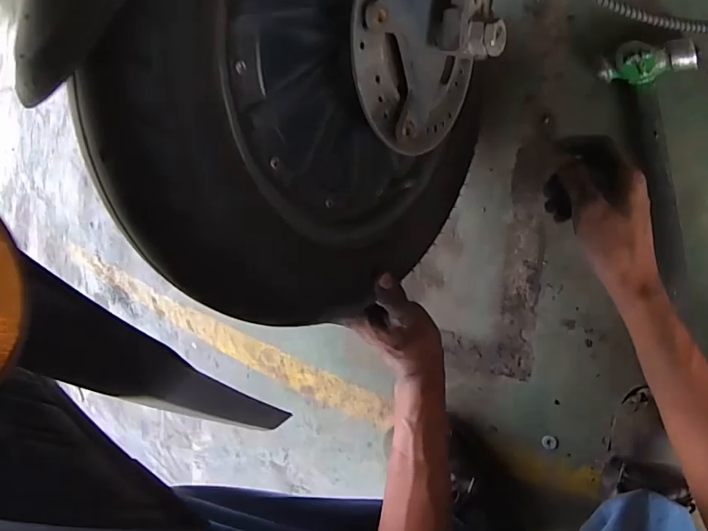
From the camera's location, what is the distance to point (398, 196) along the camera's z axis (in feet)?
1.46

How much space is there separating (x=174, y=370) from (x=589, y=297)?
0.44 m

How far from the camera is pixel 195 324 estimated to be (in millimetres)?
900

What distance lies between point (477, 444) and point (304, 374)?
278mm

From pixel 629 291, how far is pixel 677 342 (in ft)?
0.18

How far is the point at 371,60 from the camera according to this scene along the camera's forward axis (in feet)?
0.98

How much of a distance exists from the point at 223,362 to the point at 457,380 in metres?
0.43

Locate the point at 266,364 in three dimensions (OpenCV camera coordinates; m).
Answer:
(-0.144, 0.158, 0.805)

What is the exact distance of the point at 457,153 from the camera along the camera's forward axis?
1.617 feet

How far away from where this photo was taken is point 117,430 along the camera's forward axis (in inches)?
46.03

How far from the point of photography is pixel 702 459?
1.001ft

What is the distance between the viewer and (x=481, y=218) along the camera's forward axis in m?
0.57

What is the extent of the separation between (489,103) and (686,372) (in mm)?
372

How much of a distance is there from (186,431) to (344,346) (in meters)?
0.49

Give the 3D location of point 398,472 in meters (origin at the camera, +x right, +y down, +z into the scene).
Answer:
(0.032, 0.188, 0.440)

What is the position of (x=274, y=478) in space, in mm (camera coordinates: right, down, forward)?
(-153, 365, 828)

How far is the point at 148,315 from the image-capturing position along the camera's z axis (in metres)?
1.00

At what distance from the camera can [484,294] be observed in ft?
1.90
